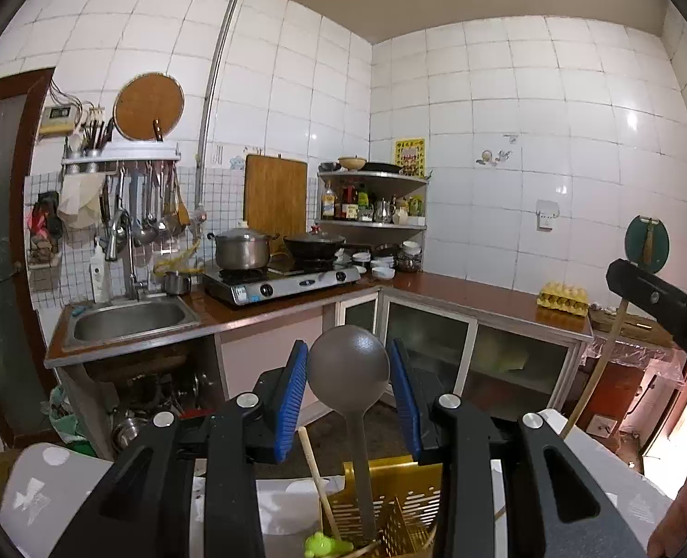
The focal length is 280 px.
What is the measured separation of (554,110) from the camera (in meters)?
1.134

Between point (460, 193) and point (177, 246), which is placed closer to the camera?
point (177, 246)

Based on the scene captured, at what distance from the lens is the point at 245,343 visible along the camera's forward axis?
1.021 metres

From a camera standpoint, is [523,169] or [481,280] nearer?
[523,169]

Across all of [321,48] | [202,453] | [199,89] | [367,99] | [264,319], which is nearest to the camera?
[202,453]

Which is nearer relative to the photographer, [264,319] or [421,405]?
[421,405]

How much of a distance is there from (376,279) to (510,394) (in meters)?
0.978

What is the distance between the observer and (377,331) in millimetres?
1568

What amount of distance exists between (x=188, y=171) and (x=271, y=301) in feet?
2.567

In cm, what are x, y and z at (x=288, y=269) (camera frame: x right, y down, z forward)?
(-26.1, -4.4, 132.5)

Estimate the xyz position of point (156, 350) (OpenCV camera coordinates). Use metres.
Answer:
(-0.636, 0.241, 0.791)

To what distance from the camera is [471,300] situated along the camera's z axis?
1.312m

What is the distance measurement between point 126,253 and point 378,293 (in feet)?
4.237

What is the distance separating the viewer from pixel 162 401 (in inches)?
42.92

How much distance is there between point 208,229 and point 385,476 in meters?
1.415

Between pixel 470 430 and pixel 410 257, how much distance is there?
1.878 meters

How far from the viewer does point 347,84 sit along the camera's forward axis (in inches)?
71.69

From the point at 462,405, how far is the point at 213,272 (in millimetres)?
1288

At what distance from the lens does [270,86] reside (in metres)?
1.388

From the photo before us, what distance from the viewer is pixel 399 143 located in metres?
1.943

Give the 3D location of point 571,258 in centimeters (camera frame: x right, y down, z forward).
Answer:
(132.1, -11.7, 125.4)

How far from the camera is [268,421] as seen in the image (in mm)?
72

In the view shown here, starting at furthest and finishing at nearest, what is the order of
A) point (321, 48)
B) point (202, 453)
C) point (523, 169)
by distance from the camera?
point (321, 48)
point (523, 169)
point (202, 453)
